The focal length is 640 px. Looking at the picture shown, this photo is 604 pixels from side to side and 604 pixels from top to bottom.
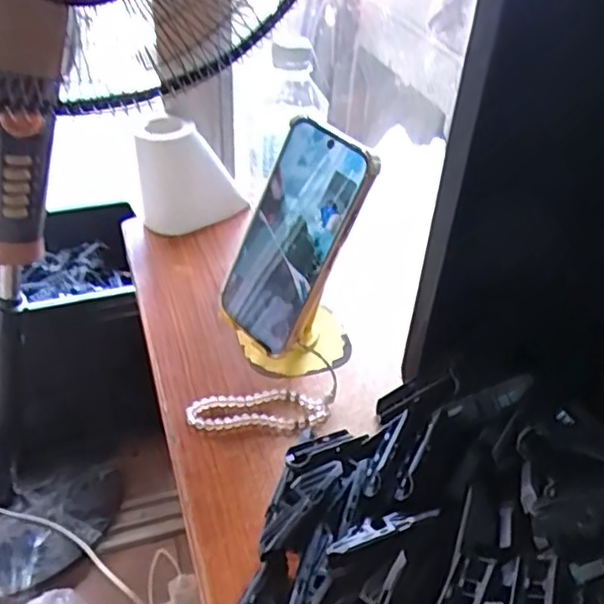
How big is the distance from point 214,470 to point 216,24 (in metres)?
0.349

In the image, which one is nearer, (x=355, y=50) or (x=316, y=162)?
(x=316, y=162)

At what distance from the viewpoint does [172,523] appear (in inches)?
40.65

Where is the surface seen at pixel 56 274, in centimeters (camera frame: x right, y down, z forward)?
(-47.4, -5.3, 125.6)

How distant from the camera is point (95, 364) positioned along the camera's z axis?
1055 mm

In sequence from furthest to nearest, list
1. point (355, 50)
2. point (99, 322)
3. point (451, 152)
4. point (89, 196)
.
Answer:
1. point (355, 50)
2. point (89, 196)
3. point (99, 322)
4. point (451, 152)

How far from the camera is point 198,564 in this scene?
1.253 ft

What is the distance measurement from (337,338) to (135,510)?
659 millimetres

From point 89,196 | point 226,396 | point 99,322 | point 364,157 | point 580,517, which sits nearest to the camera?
point 580,517

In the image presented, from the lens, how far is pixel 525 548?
0.346 metres

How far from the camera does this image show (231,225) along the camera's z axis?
690mm

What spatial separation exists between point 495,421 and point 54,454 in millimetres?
919

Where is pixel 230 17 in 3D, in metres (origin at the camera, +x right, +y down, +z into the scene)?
(-0.058, -0.233, 0.531)

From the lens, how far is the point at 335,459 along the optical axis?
0.413 m

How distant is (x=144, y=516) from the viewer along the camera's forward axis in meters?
1.046

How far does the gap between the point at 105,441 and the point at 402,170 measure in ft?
2.287

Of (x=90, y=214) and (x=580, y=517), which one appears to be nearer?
(x=580, y=517)

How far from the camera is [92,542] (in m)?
0.986

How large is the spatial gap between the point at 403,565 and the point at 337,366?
19.8cm

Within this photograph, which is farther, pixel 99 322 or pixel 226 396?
pixel 99 322

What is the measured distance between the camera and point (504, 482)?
38.4cm

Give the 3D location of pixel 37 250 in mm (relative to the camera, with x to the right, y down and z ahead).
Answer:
(-301, -58, 739)

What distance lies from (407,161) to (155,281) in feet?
1.722
